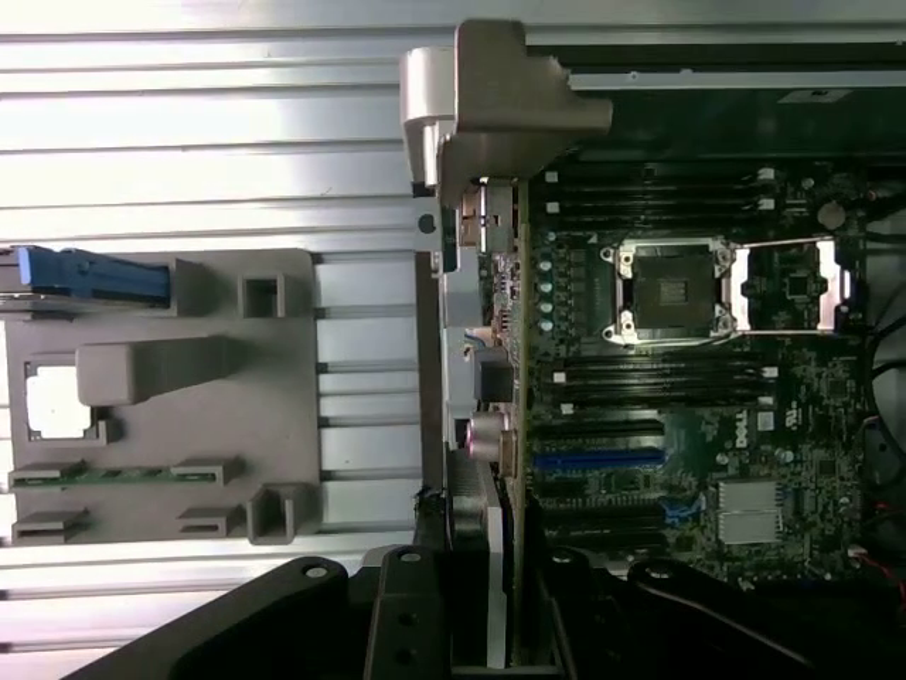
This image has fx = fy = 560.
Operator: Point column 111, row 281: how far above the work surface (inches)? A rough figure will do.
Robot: Its height is 4 inches.
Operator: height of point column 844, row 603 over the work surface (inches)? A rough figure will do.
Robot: It's 1 inch up.
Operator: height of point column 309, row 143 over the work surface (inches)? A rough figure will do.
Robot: Its height is 0 inches.
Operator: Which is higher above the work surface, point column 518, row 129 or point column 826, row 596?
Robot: It's point column 518, row 129.
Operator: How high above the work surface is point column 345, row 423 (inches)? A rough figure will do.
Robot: It's 0 inches up.
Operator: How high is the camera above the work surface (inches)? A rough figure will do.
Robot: It's 16 inches up.
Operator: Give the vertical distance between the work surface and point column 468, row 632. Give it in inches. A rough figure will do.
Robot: Its height is 11 inches.
